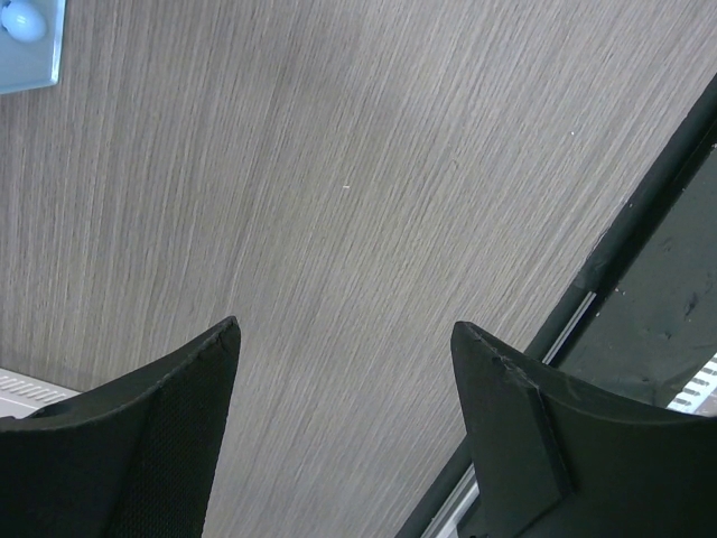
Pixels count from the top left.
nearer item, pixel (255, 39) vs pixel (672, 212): pixel (255, 39)
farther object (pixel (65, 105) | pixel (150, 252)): pixel (150, 252)
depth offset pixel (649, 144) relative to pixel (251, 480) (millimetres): -132
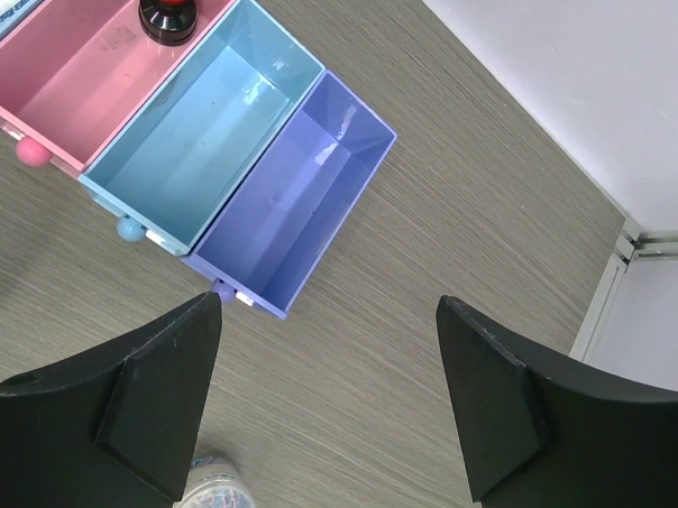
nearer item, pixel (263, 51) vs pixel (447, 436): pixel (263, 51)
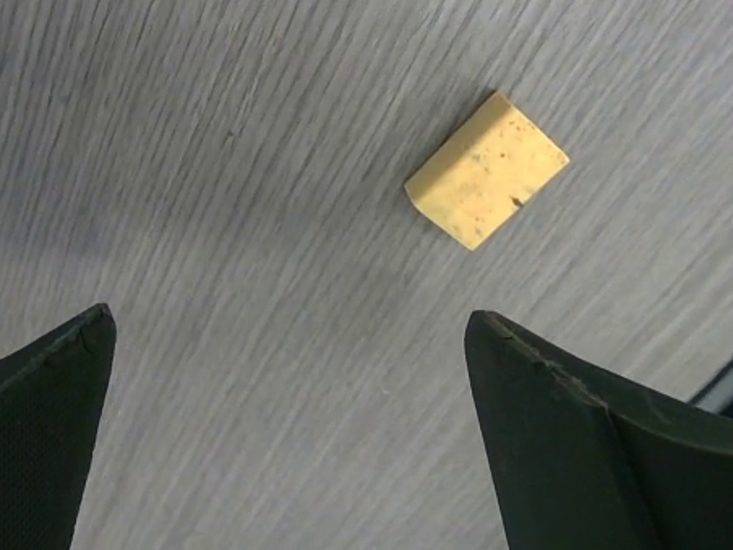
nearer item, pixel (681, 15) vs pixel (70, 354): pixel (70, 354)
